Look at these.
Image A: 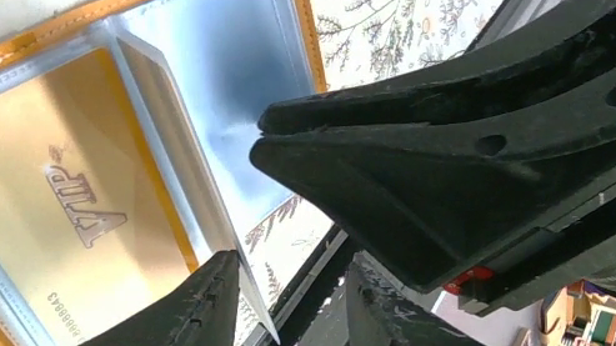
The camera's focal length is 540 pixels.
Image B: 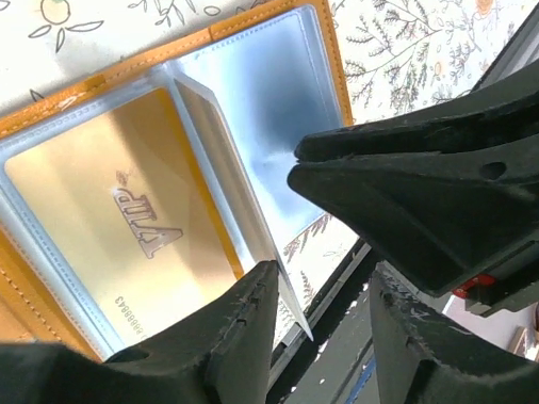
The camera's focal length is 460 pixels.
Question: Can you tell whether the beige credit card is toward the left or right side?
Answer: Left

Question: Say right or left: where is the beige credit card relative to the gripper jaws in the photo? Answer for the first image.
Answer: Left

